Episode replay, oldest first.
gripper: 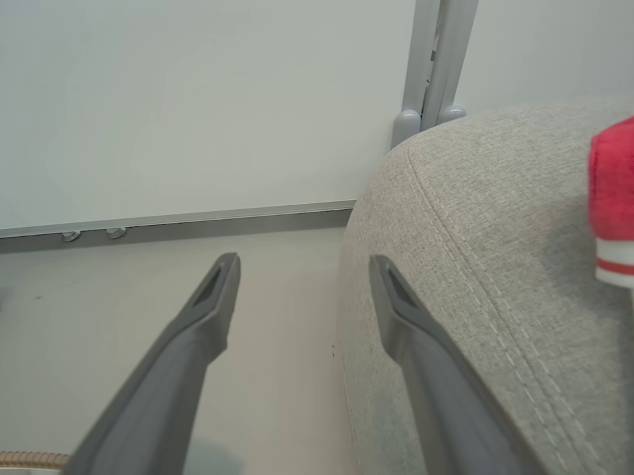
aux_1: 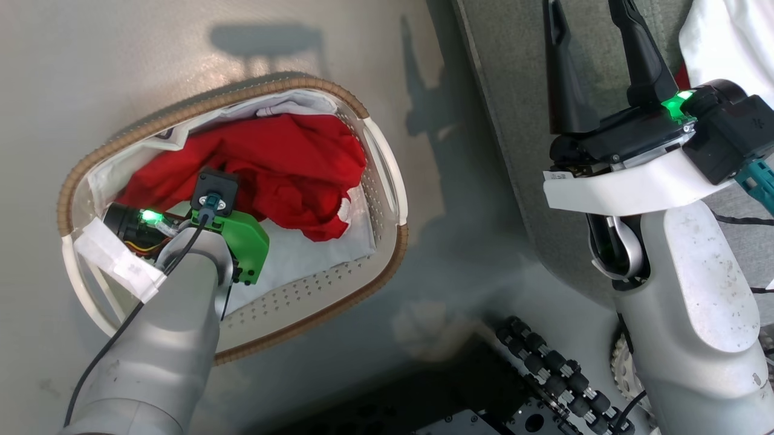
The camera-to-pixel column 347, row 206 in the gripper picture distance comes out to 23.8 inches.
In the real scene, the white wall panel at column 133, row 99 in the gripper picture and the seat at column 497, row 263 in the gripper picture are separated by 19.3 inches, point to point.
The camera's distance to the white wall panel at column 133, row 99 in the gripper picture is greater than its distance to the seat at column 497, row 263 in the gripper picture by 11.5 inches.
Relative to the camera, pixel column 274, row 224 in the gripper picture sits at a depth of 26.0 inches.
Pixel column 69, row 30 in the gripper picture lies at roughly 14.4 inches from the camera.
